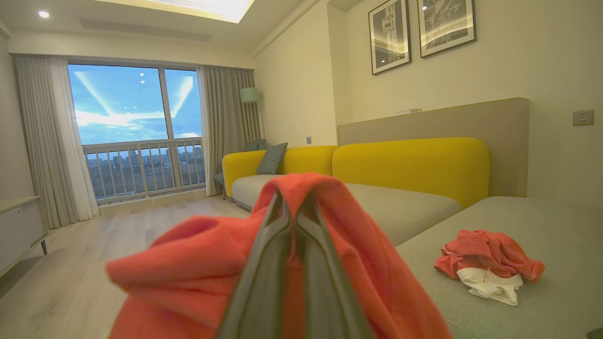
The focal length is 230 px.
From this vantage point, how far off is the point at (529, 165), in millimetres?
Estimated at 1401 mm.
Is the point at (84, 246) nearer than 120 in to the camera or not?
yes
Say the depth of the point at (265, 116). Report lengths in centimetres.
408.1 cm from the camera.
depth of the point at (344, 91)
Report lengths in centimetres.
About 274.2 cm from the camera.
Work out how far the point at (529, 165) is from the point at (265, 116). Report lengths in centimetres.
~348.4 cm
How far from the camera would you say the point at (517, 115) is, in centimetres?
It's about 127.8 cm away.
